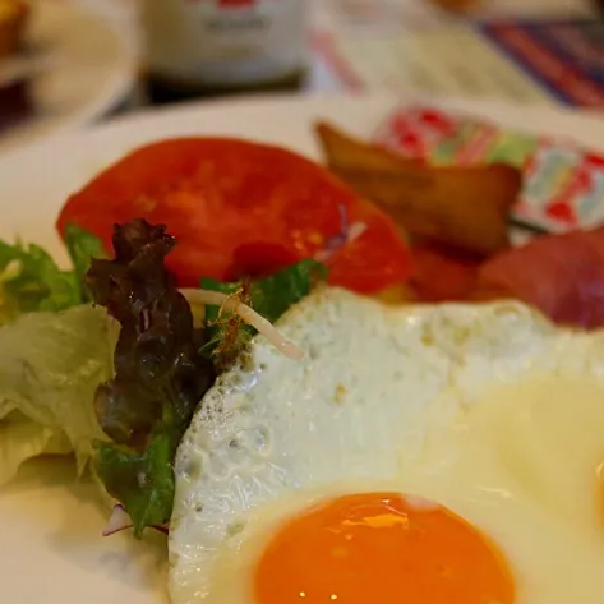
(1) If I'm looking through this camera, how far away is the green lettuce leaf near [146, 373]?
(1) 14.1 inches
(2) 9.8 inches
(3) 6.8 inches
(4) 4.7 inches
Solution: 2
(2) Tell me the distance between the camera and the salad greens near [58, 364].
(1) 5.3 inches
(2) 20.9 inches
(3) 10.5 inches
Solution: 3
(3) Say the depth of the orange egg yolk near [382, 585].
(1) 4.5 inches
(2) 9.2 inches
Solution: 2
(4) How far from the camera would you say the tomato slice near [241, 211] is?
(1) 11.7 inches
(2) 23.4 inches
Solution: 1
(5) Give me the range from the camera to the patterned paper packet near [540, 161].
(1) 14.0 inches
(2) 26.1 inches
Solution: 1
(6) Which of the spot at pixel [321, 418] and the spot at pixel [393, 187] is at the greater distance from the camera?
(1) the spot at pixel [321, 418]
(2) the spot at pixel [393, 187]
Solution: 2
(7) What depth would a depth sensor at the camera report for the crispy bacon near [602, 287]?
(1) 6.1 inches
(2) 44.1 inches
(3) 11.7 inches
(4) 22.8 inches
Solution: 3
